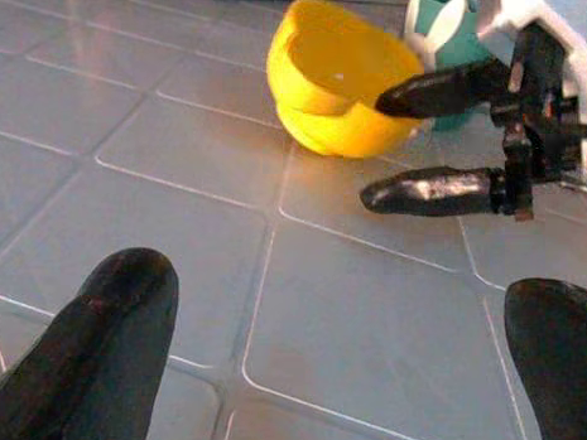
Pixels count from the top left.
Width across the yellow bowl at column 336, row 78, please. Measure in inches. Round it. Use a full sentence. Measured across, the yellow bowl at column 336, row 78 comes to 4 inches.
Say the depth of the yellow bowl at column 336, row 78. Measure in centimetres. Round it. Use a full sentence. In this image, the depth of the yellow bowl at column 336, row 78 is roughly 32 centimetres.
